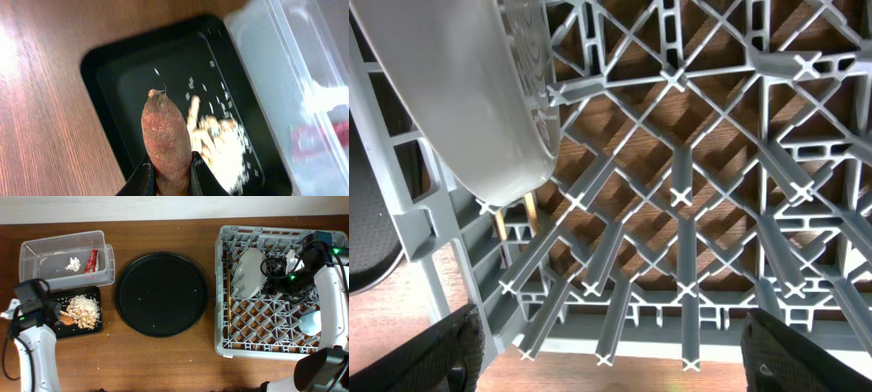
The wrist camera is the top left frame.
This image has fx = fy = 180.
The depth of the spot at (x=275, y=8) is 20.2 cm.
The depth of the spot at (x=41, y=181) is 21.0 cm.
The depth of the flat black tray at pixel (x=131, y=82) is 24.1 cm.
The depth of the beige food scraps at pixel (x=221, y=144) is 25.0 cm.
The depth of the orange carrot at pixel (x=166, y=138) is 7.2 cm.
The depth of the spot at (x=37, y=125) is 21.5 cm.
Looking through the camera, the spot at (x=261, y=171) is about 26.3 cm away.
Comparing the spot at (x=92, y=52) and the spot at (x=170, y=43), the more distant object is the spot at (x=170, y=43).
